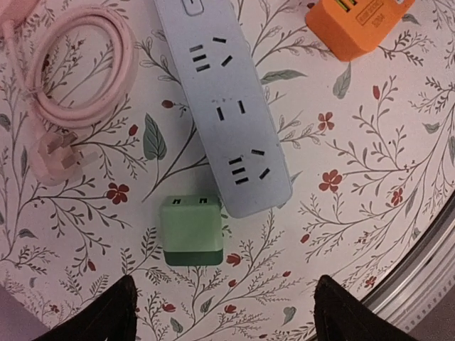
**If you're looking at the dark green cube plug in the image and want to look at the orange power strip @ <351, 26> next, which way do you shift your gaze, left or right?
(A) right (B) left**
(A) right

**If you walked around to the far side and faced the camera, would the dark green cube plug be on your right or left relative to the orange power strip @ <351, 26>?
(A) right (B) left**
(A) right

**Scrolling through this picture from its lower end, which of the dark green cube plug or the orange power strip @ <351, 26> do you come across first?
(A) the dark green cube plug (B) the orange power strip**
(A) the dark green cube plug

**If the items were listed from top to bottom as they appear in the image, would the dark green cube plug come after the white power strip @ <202, 31>?
(A) yes (B) no**
(A) yes

